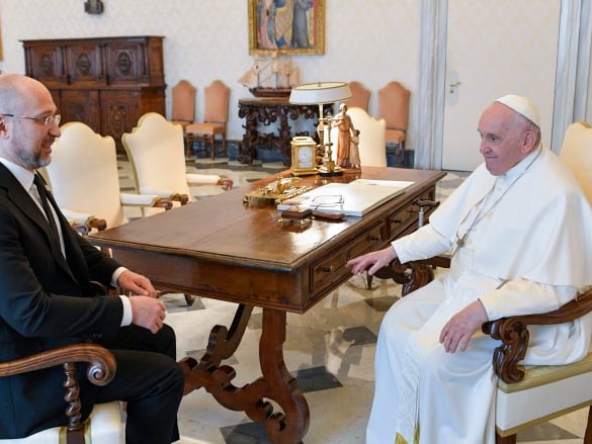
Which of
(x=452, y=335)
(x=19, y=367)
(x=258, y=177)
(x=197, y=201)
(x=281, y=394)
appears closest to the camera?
(x=19, y=367)

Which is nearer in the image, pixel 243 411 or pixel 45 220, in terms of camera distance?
pixel 45 220

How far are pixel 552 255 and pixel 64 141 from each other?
2.74 metres

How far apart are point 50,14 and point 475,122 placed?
7.50 meters

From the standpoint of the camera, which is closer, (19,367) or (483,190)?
(19,367)

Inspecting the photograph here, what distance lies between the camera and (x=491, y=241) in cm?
234

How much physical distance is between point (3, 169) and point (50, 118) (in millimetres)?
208

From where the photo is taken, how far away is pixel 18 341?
6.11 ft

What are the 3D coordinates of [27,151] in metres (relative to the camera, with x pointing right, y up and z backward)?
(-0.80, 0.21, -1.98)

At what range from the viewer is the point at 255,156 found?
33.2 ft

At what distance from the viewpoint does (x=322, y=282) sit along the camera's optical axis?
2.50m

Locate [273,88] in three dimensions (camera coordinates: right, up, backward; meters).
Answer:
(-0.32, 1.90, -9.64)

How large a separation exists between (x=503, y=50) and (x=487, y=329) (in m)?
7.19

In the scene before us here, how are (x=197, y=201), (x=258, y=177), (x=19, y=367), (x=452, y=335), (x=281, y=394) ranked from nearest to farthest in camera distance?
(x=19, y=367), (x=452, y=335), (x=281, y=394), (x=197, y=201), (x=258, y=177)

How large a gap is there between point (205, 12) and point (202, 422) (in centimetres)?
855

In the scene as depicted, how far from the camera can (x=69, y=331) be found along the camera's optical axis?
1858 millimetres

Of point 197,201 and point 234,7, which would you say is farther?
point 234,7

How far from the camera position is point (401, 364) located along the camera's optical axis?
7.72ft

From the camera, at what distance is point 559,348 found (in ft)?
7.28

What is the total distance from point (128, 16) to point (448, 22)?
17.2 feet

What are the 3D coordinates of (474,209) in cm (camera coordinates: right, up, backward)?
(67, 5, -258)

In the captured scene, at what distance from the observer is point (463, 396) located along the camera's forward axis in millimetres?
2204

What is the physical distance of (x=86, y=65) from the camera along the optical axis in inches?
422
